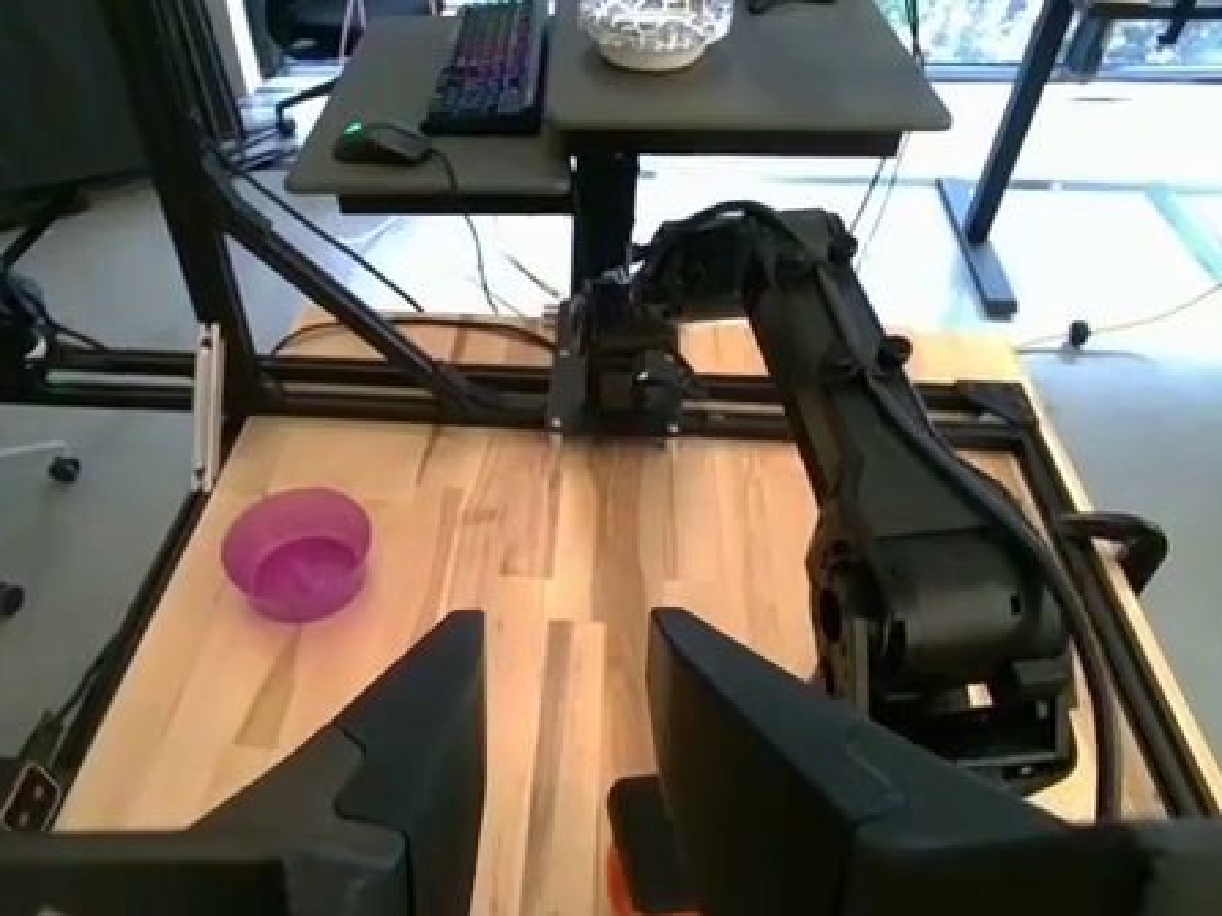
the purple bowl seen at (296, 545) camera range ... 0.765 meters
